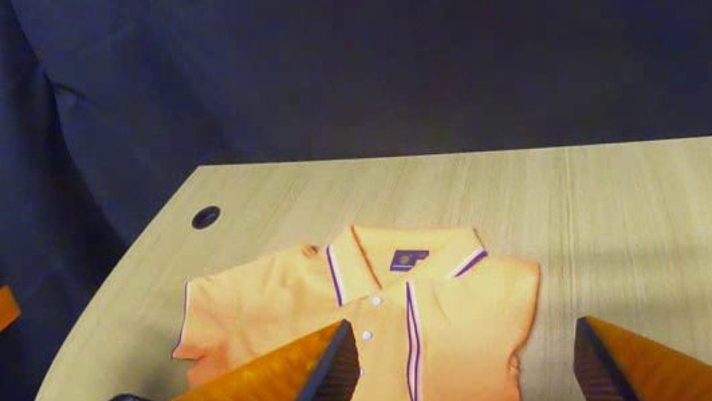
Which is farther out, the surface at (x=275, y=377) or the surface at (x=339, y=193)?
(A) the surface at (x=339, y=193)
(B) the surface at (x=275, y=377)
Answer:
A
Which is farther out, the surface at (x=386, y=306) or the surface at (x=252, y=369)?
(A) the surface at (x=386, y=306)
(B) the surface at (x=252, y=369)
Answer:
A
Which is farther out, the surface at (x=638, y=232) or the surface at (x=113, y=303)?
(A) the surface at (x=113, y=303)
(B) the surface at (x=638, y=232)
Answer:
A
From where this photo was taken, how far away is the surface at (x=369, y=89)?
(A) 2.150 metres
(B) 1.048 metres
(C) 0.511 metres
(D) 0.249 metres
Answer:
C
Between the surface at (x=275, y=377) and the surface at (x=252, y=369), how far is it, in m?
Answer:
0.009 metres.
